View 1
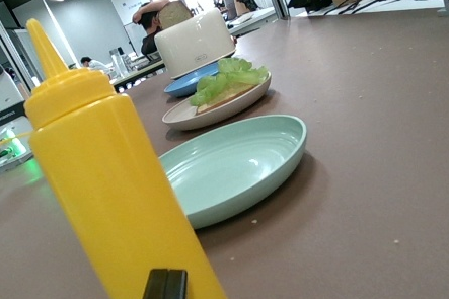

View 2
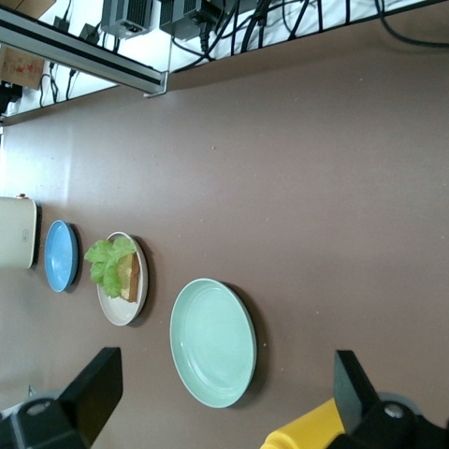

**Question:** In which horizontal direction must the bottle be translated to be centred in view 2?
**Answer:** left

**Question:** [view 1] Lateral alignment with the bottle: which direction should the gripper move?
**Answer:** left

